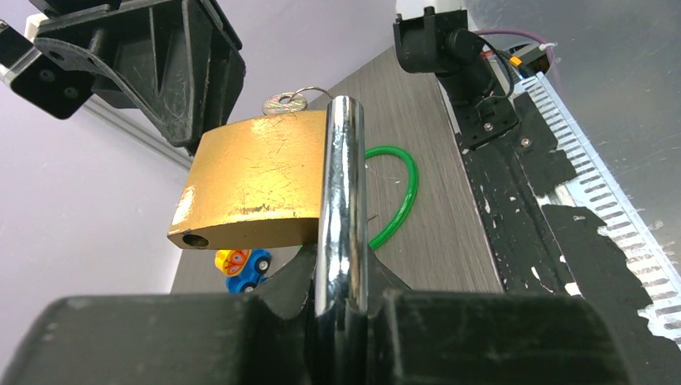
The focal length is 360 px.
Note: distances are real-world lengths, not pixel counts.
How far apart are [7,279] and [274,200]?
0.77 metres

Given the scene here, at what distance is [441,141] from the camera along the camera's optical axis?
51.0cm

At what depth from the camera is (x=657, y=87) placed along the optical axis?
353mm

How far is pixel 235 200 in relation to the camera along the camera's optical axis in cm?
11.4

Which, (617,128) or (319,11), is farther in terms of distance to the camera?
(319,11)

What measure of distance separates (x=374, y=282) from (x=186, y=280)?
799mm

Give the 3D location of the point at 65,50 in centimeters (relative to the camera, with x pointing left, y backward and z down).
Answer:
(15.1, -19.5, -7.8)

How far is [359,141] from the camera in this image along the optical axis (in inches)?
4.40

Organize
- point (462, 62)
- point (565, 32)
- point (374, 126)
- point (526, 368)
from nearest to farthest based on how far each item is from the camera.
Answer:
point (526, 368)
point (462, 62)
point (565, 32)
point (374, 126)

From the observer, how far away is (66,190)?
754mm

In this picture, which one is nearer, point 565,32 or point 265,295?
point 265,295

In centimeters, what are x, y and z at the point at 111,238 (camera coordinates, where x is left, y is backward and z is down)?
(50.5, -78.5, 10.2)

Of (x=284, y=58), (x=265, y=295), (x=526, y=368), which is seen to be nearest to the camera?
(x=526, y=368)

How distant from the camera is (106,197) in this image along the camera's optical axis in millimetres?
814

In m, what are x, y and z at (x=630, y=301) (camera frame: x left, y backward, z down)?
(-0.233, -0.284, 0.088)

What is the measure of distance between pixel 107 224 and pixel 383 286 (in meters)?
0.88

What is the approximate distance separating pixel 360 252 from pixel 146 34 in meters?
0.18

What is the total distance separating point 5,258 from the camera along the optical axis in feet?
2.07

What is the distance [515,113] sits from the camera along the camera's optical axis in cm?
44.5

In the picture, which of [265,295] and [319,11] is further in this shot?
[319,11]

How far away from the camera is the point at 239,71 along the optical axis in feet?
0.74

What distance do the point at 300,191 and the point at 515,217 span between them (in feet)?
1.11

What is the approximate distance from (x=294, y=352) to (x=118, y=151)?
100.0cm
